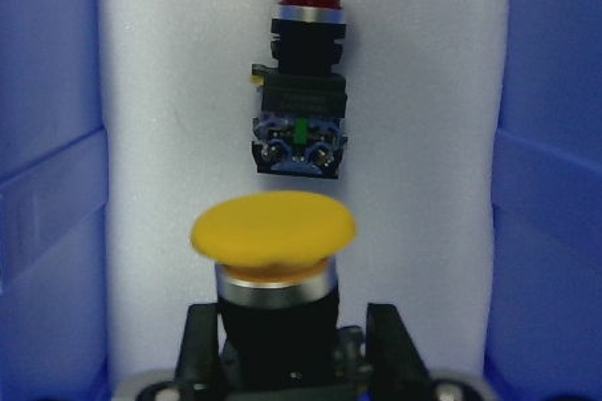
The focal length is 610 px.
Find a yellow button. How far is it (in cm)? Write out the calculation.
Position in the image: (268, 230)
Opposite edges: (192, 231), (354, 231)
Size in pixels = 354 − 192 = 162 px
Real size ≈ 4.0 cm
Distance = focal length × real size / size in pixels = 610 × 4.0 / 162 = 15.1 cm
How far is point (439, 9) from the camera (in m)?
0.257
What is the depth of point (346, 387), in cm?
11.3
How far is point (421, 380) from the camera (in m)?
0.118
